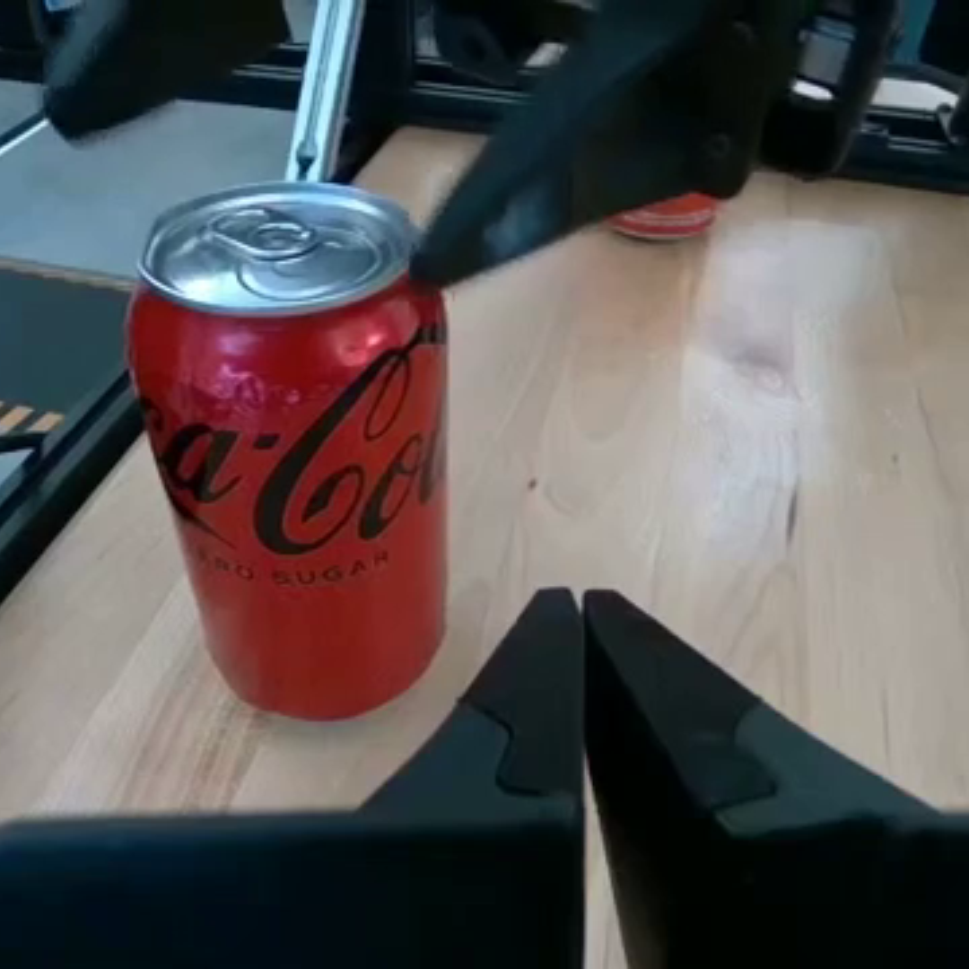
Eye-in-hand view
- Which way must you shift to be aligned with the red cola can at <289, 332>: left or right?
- left
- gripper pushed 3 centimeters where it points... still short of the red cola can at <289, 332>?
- yes
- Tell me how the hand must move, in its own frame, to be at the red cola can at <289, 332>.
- left: 4.6 centimeters; up: 2.6 centimeters; forward: 5.7 centimeters
